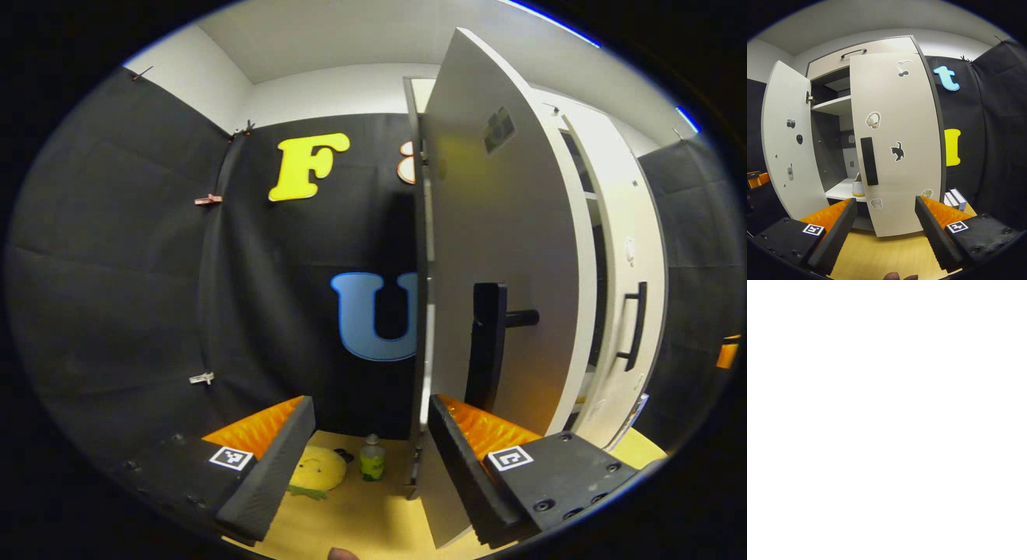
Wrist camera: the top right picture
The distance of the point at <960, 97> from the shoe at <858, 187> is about 1003 mm.
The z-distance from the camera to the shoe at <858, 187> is 472 mm.
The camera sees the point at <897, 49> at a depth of 369 mm.
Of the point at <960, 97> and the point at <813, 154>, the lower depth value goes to the point at <813, 154>.
